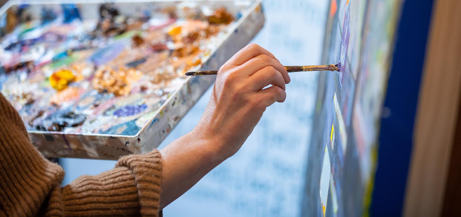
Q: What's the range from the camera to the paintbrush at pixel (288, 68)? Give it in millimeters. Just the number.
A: 812
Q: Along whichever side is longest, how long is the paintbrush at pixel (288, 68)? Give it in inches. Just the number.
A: 7.7
